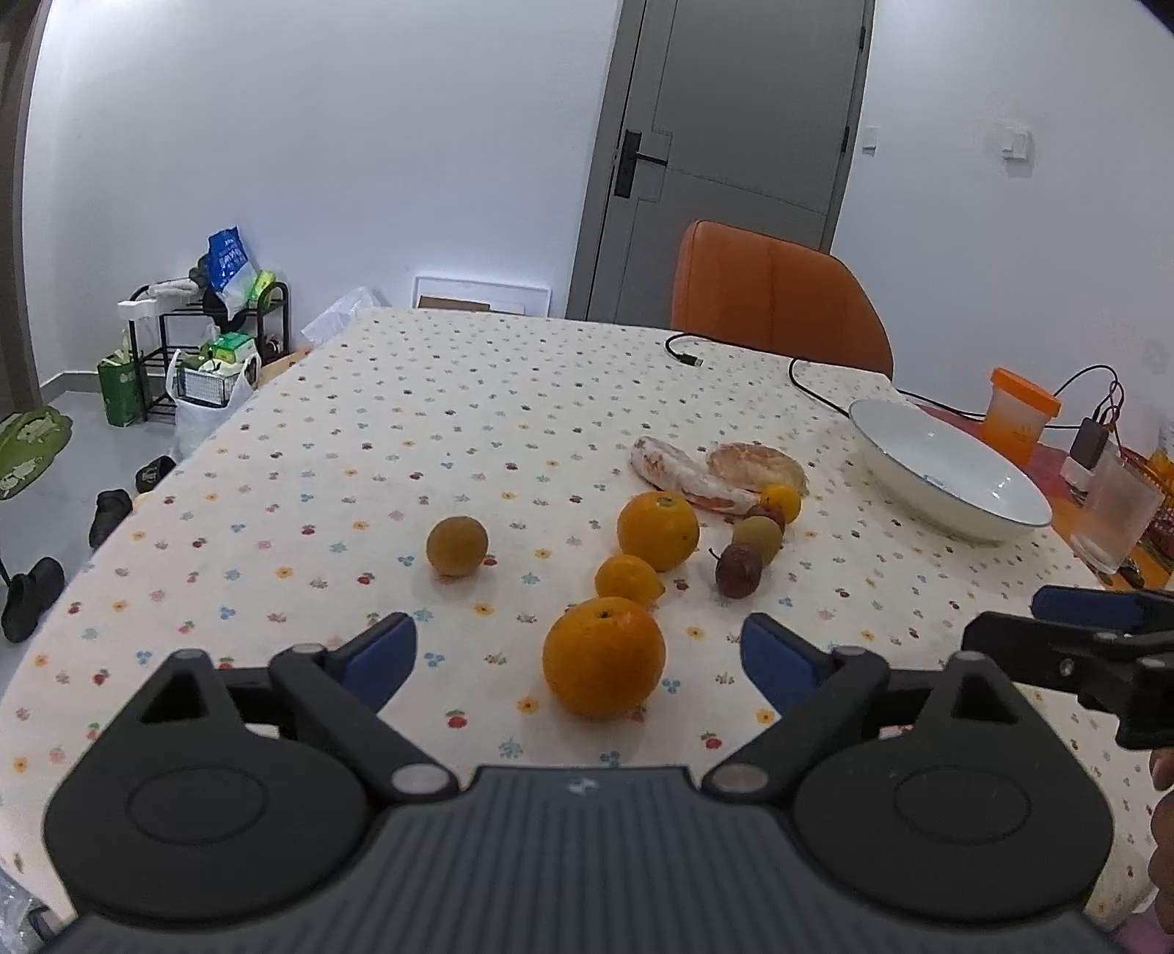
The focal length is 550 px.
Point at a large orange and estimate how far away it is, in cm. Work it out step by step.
Pixel: (605, 650)
Edges: (560, 701), (648, 612)
Apparent span = sqrt((648 - 560)^2 + (701 - 612)^2) = 125 px
True span: about 4.2 cm
Distance = focal length * true span / apparent span = 550 * 4.2 / 125 = 18.5 cm
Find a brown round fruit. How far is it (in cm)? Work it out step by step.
Pixel: (458, 541)
Edges: (426, 546), (487, 546)
Apparent span = 487 - 426 = 61 px
True span: about 2.6 cm
Distance = focal length * true span / apparent span = 550 * 2.6 / 61 = 23.4 cm
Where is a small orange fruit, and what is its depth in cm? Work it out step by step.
Pixel: (629, 577)
Edges: (597, 571), (664, 588)
Apparent span = sqrt((664 - 597)^2 + (588 - 571)^2) = 69 px
True span: about 3.0 cm
Distance = focal length * true span / apparent span = 550 * 3.0 / 69 = 23.9 cm
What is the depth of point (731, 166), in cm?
154.6
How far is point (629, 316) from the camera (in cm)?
180.6
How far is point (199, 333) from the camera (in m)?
1.62
